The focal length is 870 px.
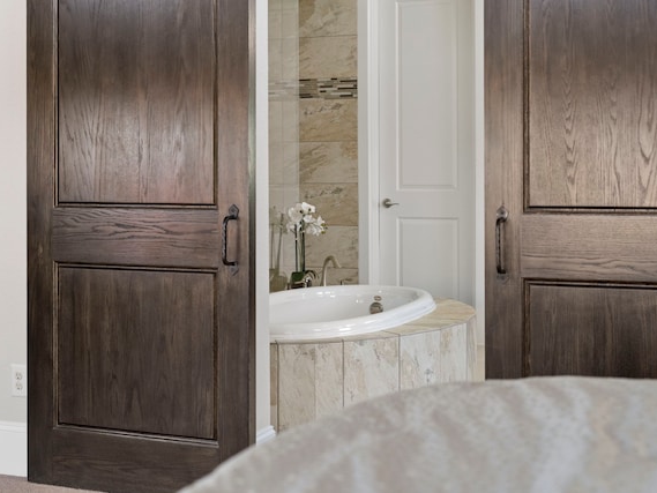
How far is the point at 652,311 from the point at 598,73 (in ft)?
2.39

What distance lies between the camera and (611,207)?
2.63 meters

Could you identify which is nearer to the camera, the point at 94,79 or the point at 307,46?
the point at 94,79

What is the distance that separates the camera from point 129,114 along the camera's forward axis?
3111 millimetres

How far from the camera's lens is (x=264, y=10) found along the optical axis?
10.2 ft

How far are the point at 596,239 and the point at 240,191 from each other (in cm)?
116

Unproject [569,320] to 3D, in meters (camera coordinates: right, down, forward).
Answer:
(0.74, 0.23, 2.68)

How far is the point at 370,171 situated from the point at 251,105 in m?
2.90

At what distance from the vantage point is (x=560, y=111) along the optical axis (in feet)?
8.74

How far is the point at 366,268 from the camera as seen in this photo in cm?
583

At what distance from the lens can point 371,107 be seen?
580 cm

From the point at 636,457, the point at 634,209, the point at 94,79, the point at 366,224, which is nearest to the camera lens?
the point at 636,457

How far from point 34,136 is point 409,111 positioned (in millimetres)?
3058

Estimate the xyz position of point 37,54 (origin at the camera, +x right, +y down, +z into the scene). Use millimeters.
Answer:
(-1074, -707, 3210)

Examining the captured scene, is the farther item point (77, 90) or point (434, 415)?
point (77, 90)

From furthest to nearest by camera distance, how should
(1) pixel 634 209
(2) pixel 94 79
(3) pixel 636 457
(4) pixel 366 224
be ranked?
(4) pixel 366 224 → (2) pixel 94 79 → (1) pixel 634 209 → (3) pixel 636 457

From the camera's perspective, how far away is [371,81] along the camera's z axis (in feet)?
19.0

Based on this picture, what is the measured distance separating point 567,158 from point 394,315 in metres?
1.53

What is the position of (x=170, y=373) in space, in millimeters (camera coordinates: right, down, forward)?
(-557, 448, 3070)

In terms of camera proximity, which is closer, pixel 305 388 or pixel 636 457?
pixel 636 457

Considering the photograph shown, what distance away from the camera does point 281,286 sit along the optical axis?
17.9 ft

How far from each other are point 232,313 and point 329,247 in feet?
9.80

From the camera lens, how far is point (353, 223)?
5.86 meters
